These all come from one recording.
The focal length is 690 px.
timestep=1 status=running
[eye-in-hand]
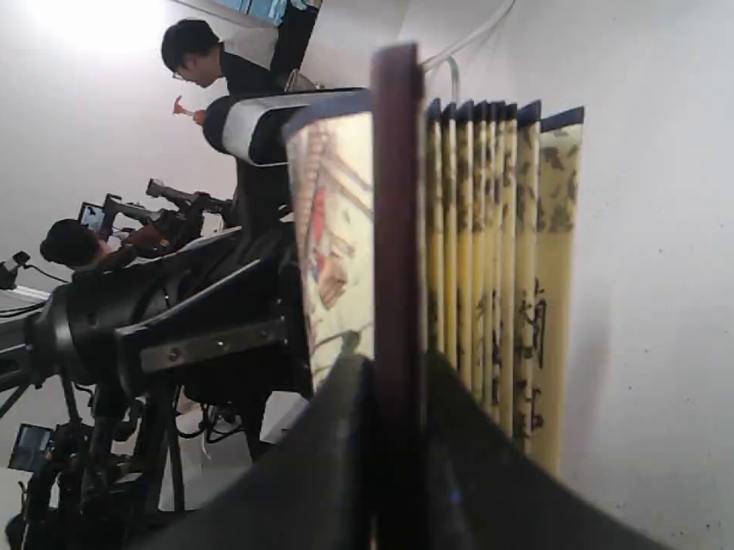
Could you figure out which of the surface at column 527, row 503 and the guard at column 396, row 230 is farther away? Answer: guard at column 396, row 230
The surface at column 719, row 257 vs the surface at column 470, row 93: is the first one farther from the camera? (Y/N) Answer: N
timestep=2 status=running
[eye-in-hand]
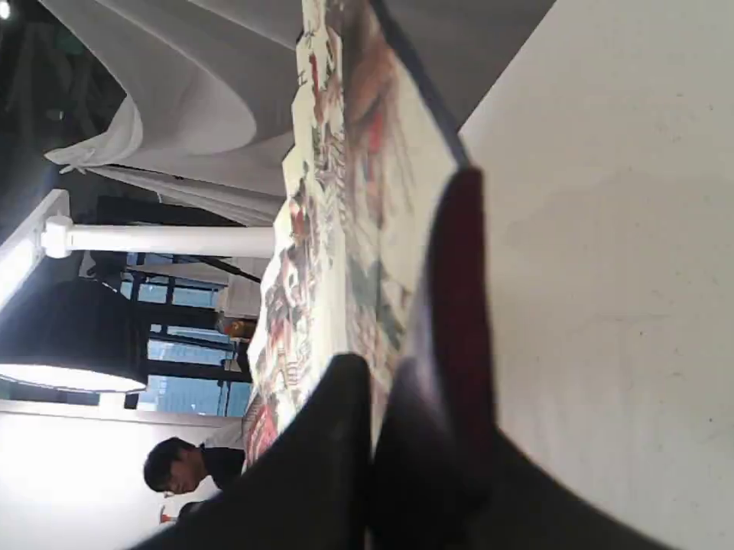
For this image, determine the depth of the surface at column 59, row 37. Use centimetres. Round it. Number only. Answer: 608
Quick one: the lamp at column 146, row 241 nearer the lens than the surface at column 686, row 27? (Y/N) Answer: N
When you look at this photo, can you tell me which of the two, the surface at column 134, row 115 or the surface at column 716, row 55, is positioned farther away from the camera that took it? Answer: surface at column 134, row 115
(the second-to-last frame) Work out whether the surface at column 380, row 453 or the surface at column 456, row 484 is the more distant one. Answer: surface at column 380, row 453
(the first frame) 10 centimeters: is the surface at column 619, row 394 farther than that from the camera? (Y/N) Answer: Y
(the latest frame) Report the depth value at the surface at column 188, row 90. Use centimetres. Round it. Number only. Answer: 228
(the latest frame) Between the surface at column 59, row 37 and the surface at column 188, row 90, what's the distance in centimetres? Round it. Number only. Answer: 459
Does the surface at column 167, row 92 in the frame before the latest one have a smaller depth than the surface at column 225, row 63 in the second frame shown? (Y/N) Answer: N
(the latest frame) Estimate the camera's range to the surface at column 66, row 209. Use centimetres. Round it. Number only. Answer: 60
